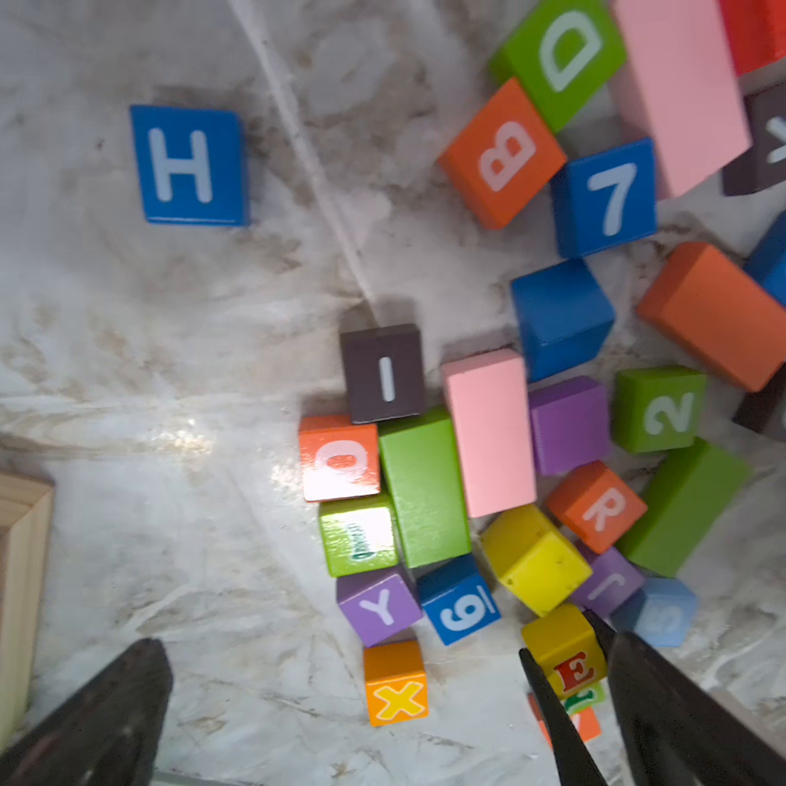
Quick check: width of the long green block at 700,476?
about 1.3 inches
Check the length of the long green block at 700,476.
about 2.3 inches
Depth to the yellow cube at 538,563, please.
about 6.9 inches
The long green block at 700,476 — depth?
about 7.5 inches
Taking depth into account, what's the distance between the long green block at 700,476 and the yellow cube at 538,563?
about 3.2 inches
